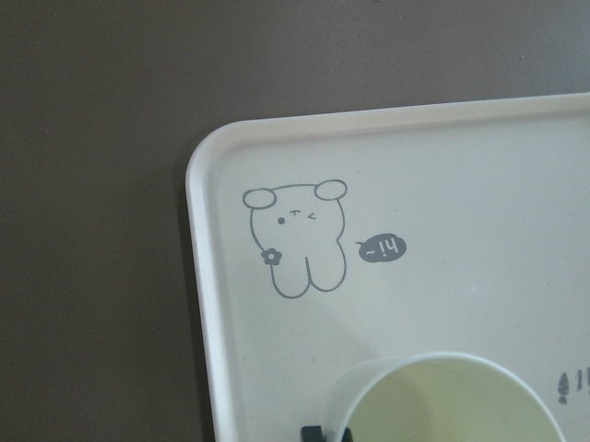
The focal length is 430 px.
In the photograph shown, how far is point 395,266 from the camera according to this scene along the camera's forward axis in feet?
0.800

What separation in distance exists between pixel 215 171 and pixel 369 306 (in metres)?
0.112

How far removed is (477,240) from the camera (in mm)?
255

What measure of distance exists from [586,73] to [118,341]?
13.55 inches

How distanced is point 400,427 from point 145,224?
0.168 meters

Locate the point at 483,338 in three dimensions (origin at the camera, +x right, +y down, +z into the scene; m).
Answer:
(0.107, 0.065, 0.244)

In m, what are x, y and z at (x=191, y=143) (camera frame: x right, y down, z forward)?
(-0.058, -0.045, 0.240)

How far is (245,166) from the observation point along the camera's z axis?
0.786ft

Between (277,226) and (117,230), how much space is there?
0.276 ft

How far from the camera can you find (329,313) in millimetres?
232

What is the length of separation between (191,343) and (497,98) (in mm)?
243

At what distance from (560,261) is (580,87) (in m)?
0.126

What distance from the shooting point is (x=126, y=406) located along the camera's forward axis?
20.8cm

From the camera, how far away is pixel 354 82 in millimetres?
265

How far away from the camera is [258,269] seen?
0.754 feet

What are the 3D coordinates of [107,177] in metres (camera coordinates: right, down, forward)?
(-0.100, -0.025, 0.228)

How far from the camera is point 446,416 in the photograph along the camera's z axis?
0.212 m

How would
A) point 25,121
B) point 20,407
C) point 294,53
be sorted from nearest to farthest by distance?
1. point 20,407
2. point 25,121
3. point 294,53

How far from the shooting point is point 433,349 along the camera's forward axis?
23.8 centimetres

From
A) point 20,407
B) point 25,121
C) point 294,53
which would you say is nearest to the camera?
point 20,407

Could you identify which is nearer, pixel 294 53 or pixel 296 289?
pixel 296 289

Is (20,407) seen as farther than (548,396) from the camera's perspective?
No

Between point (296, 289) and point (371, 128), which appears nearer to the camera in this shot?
point (296, 289)
